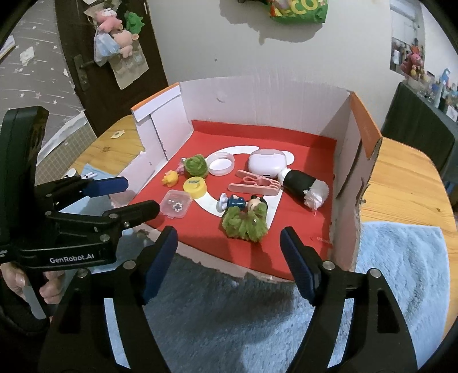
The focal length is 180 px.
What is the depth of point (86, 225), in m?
0.088
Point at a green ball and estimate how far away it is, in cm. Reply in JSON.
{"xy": [196, 165], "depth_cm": 22.5}
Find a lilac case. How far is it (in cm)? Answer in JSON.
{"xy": [268, 163], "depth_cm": 21.3}
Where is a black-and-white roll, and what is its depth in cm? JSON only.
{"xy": [305, 185], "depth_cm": 18.5}
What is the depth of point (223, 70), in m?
1.119
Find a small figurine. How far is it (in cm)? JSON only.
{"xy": [238, 201], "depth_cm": 18.7}
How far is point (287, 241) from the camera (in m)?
0.098
